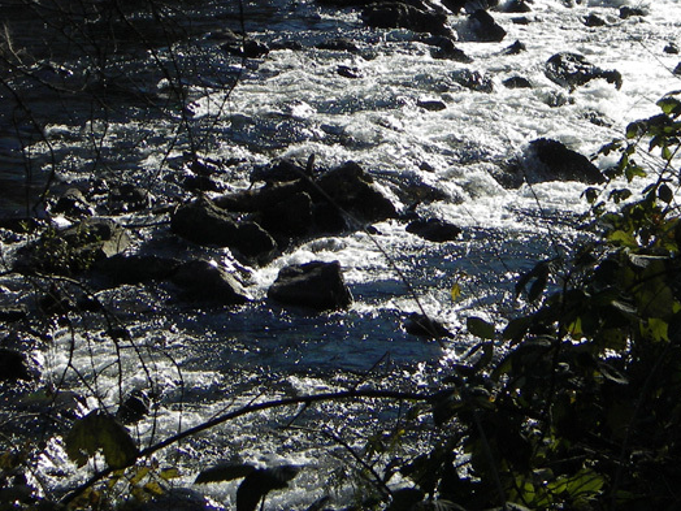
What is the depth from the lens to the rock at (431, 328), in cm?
1287.3
